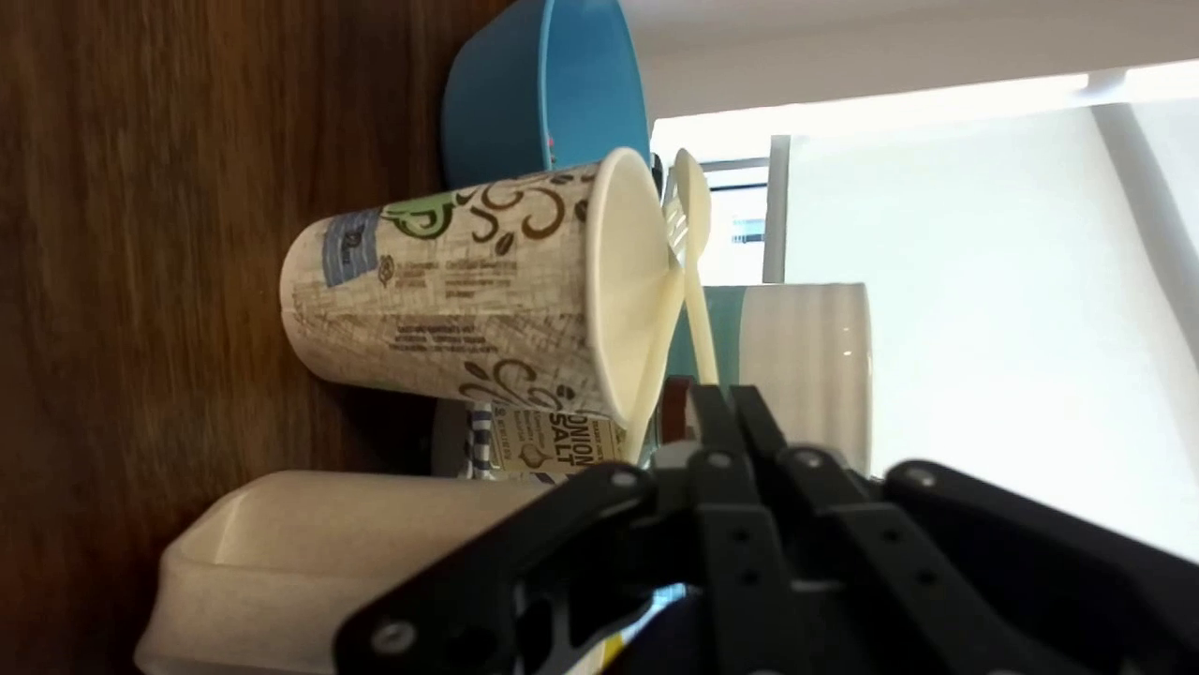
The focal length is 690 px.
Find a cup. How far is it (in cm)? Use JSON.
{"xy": [472, 293], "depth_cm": 19.9}
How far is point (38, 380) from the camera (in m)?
0.16
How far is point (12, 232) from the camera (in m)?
0.16
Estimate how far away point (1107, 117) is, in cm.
130.2
